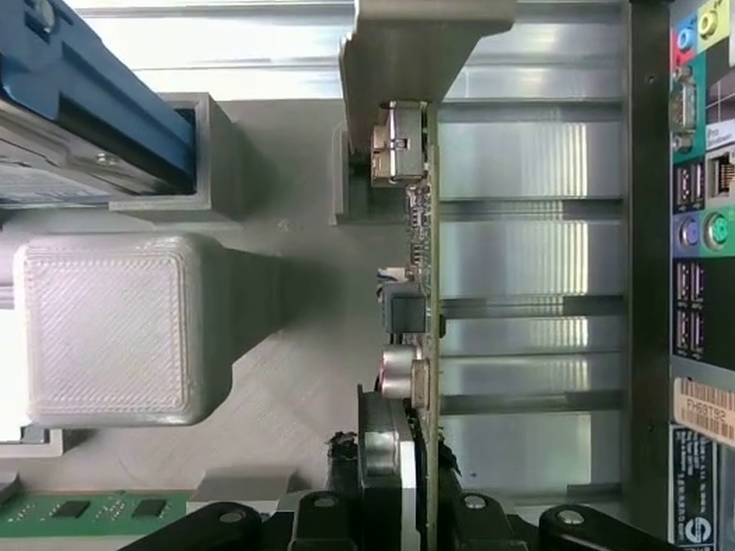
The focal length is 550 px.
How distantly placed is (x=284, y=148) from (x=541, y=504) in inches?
7.06

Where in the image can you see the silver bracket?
(415, 37)

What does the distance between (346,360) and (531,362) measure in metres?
0.076

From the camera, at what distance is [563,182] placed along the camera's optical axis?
22.5 cm

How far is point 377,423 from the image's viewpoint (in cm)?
12.5

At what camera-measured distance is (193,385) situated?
0.078 metres

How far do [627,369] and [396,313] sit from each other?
0.430 feet

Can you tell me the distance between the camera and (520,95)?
8.84 inches

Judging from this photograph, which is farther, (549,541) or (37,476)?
(37,476)

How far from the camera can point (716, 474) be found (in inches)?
8.25

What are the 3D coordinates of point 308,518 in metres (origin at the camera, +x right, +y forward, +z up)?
(-0.011, 0.099, -0.044)

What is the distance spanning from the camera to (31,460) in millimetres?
213

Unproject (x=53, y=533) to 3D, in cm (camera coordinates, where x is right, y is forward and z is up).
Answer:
(-11.0, 18.8, -9.1)

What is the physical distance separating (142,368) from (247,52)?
7.09 inches

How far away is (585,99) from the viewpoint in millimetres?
224

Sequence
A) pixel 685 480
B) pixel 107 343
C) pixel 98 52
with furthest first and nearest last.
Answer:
pixel 685 480 → pixel 98 52 → pixel 107 343

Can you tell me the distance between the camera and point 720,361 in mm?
182

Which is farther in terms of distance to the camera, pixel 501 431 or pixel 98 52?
pixel 501 431
